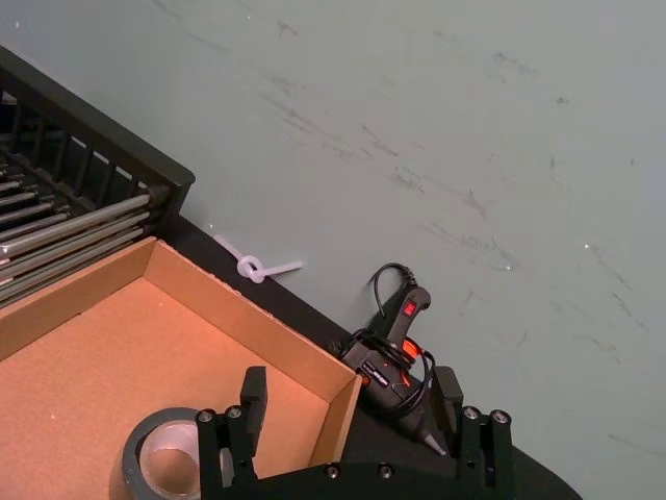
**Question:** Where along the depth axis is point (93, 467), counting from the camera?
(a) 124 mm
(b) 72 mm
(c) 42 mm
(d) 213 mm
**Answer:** d

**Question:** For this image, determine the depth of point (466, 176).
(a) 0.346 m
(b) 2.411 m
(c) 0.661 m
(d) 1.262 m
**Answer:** a

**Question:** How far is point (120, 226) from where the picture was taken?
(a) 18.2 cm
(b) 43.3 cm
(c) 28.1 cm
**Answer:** c

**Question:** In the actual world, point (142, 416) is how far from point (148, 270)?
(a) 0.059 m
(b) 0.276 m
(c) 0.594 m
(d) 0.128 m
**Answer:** d

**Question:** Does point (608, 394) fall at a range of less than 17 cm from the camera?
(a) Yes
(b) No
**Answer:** b

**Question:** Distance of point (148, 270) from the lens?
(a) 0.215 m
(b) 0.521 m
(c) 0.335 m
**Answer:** c

